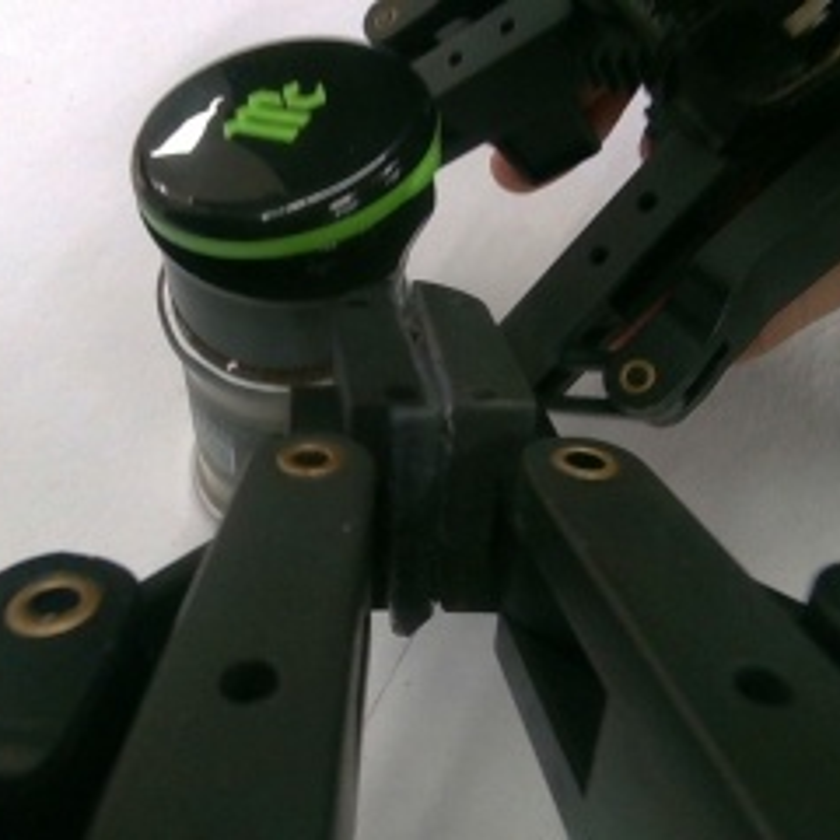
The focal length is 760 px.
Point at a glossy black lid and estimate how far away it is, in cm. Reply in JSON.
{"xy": [288, 148], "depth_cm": 9.4}
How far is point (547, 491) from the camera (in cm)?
7.5
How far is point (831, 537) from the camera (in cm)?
20.1
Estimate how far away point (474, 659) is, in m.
0.18
